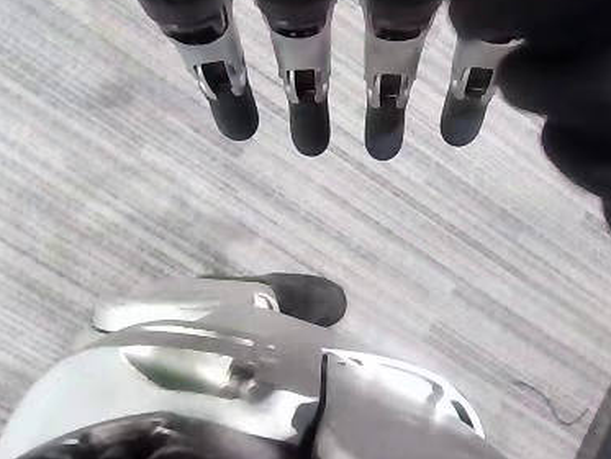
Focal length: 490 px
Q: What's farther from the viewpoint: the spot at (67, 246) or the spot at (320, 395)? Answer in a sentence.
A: The spot at (67, 246), it's more distant.
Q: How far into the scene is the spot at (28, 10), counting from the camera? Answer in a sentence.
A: That's 596 mm.
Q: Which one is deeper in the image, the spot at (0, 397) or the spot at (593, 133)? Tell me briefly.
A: The spot at (0, 397).
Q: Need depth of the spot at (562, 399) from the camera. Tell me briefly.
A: 588 mm, roughly.
